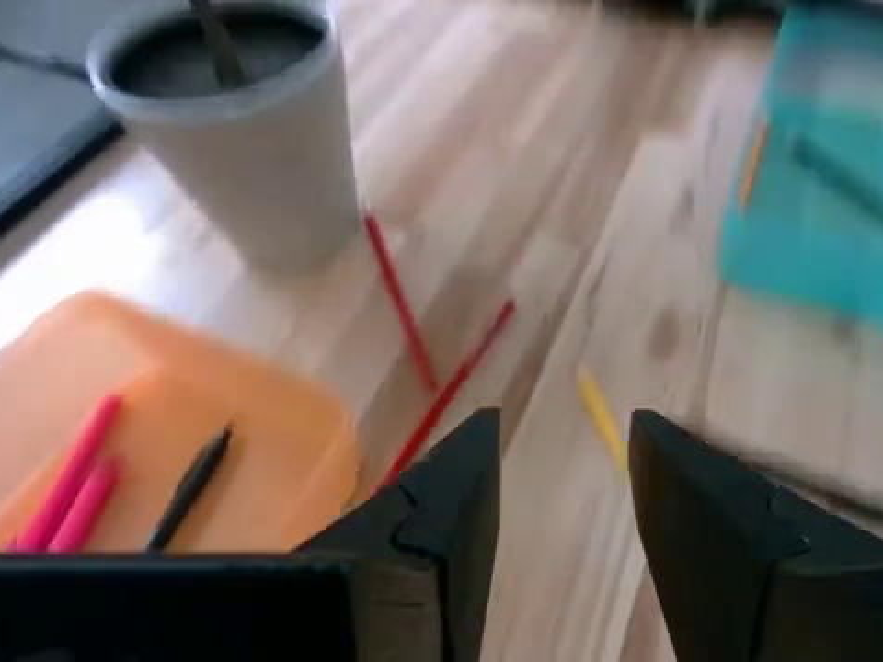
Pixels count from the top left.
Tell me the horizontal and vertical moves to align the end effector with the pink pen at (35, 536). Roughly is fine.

10 inches to the left, then 6 inches down

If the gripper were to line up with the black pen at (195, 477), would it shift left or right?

left

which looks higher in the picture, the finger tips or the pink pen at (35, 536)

the finger tips

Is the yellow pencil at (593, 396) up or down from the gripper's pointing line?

down

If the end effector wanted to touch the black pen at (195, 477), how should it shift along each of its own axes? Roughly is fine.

7 inches to the left, then 5 inches down, then 7 inches forward

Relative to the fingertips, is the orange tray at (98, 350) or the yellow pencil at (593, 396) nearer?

the yellow pencil

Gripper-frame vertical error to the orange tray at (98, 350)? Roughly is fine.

3 inches down

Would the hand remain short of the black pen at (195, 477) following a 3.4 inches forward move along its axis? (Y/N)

Y

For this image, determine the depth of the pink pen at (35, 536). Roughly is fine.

12 inches

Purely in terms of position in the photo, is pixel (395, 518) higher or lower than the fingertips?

lower

